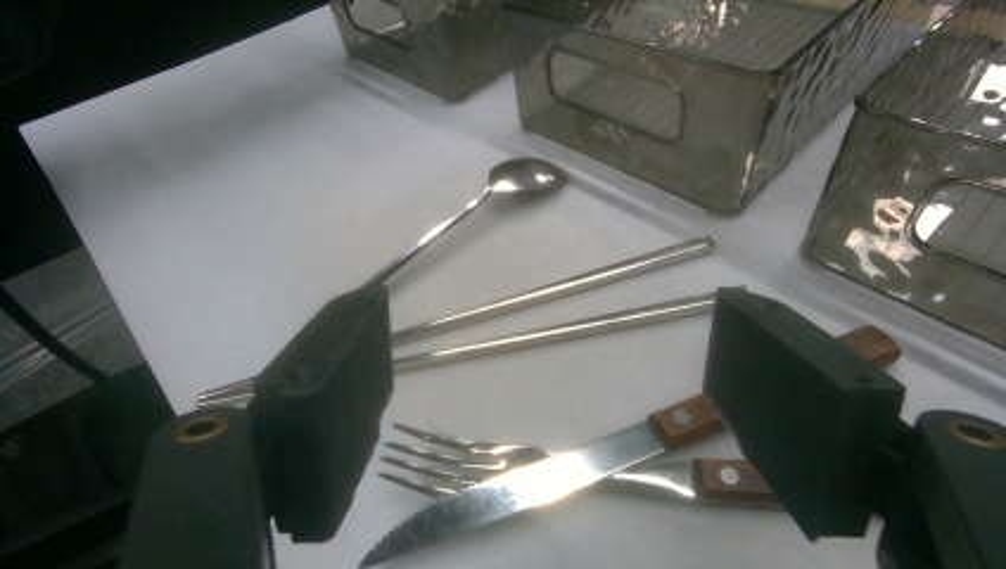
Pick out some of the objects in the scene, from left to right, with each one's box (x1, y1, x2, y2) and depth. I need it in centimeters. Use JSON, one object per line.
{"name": "metal chopstick", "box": [197, 292, 714, 408], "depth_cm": 22.1}
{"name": "clear gray plastic bin", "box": [330, 0, 510, 102], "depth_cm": 33.8}
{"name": "steak knife", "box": [361, 327, 899, 567], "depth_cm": 17.5}
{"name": "metal spoon", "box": [363, 159, 569, 287], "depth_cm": 28.5}
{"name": "fork", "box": [380, 424, 781, 507], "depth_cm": 18.8}
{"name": "clear gray plastic bin", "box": [505, 0, 935, 213], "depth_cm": 22.3}
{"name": "clear gray plastic bin", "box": [804, 0, 1006, 346], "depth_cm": 18.4}

